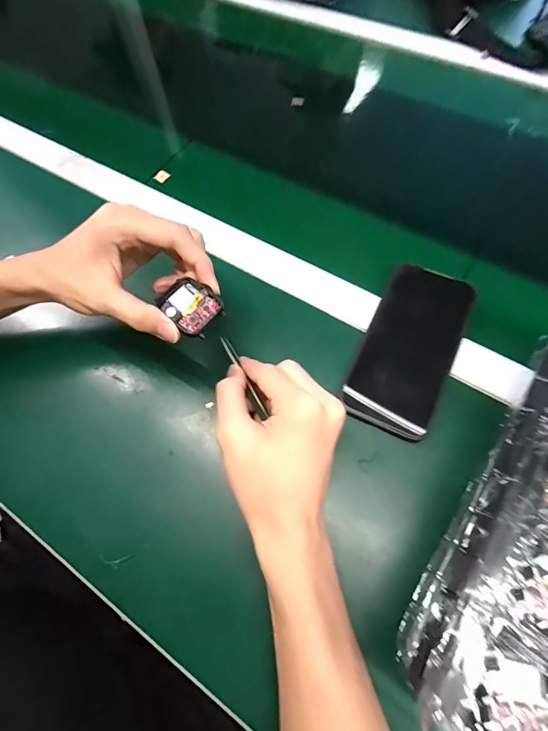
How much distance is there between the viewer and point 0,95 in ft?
2.44

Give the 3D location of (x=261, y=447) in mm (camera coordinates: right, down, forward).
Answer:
(-8, 53, 237)

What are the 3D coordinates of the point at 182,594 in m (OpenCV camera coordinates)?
(-0.076, 0.191, 0.302)

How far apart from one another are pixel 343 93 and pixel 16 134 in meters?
0.61

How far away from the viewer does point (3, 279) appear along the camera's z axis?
0.936 ft

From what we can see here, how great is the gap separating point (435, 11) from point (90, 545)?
31.26 inches

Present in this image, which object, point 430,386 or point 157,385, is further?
point 157,385

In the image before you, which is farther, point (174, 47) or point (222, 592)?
point (174, 47)

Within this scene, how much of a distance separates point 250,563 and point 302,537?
0.12m

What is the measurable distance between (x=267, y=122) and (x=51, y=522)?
983 millimetres

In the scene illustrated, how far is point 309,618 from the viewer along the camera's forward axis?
219mm

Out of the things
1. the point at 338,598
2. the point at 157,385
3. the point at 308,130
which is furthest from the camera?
the point at 308,130

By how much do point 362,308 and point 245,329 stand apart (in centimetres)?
12.3

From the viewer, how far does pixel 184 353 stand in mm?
369

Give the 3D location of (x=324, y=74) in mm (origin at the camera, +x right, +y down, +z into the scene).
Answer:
(100, -574, 716)

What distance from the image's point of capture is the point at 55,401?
14.33 inches

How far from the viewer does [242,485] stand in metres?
0.23

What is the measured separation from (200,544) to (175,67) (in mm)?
1047

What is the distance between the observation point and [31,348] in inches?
15.00

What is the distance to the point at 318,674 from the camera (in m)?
0.21

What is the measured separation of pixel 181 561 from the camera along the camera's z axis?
309 mm

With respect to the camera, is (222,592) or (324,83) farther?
(324,83)

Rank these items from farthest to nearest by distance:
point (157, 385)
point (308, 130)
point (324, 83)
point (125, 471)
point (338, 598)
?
point (308, 130) > point (324, 83) > point (157, 385) > point (125, 471) > point (338, 598)
